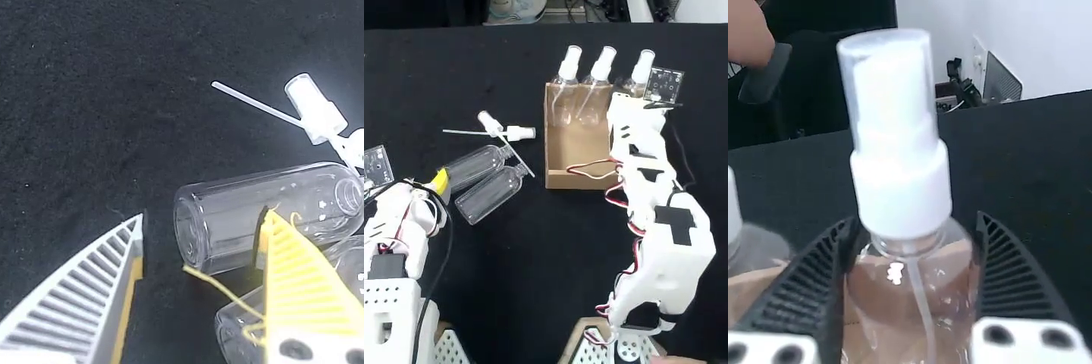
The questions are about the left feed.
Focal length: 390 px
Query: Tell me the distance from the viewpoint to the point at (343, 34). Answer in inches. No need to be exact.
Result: 12 in
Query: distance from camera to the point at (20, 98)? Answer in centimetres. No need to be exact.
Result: 21 cm
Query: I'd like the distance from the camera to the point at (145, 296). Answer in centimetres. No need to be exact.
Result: 18 cm
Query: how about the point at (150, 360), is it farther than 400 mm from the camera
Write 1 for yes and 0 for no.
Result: 0
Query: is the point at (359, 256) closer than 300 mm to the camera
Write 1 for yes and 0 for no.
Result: 1
